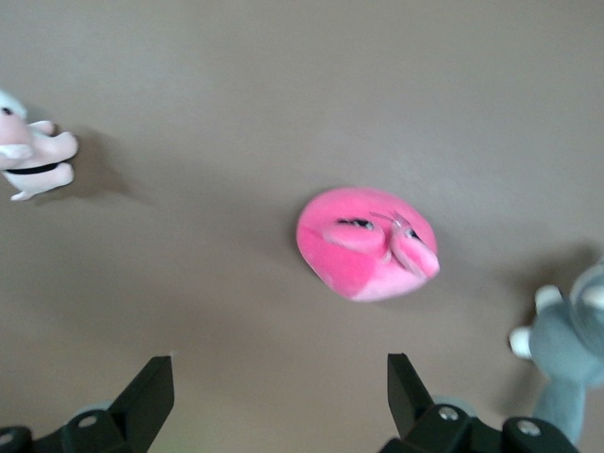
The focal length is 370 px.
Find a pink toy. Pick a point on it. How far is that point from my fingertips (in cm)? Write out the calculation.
Where the fingertips would meet: at (280, 360), depth ≈ 16.4 cm
Pink toy: at (369, 243), depth ≈ 39.6 cm
Ahead = object depth - fingertip depth = 39.6 - 16.4 = 23.2 cm
Right of the fingertips ≈ 8.1 cm
Down from the fingertips ≈ -4.3 cm
Total distance = √(ahead² + right² + down²) = √(23.2² + 8.1² + (-4.3)²) = 24.9 cm
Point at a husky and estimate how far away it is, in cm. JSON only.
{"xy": [570, 355], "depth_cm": 46.3}
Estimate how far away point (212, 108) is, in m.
0.586
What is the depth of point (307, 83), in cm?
55.9
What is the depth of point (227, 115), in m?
0.583
